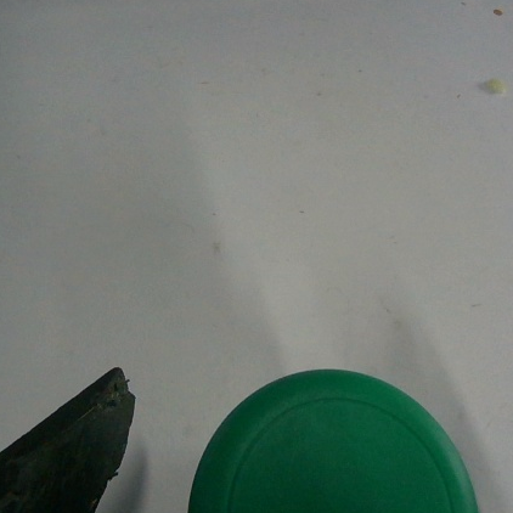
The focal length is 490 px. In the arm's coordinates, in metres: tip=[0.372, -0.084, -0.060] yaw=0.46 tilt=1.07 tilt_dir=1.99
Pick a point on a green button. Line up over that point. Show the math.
Green button: at (334, 467)
Spot straight below the gripper: (306, 435)
Offset right in the image ≈ -0.004 m
Offset up in the image ≈ -0.021 m
Image right, in the arm's axes = (cos(yaw), sin(yaw)) = (cos(0.46), sin(0.46)) = (0.896, 0.444)
Image up, in the arm's axes = (-sin(yaw), cos(yaw)) = (-0.444, 0.896)
Move = offset right × image right + offset up × image up = -0.004 × (0.896, 0.444) + (-0.021) × (-0.444, 0.896) = (0.006, -0.021) m
Target = tip + move = (0.372, -0.084) + (0.006, -0.021) = (0.378, -0.105) m
Distance to move = √(0.006² + (-0.021)²) = 0.022 m
Already lined up (within 0.02 m)? 0.022 ≥ 0.02, so no
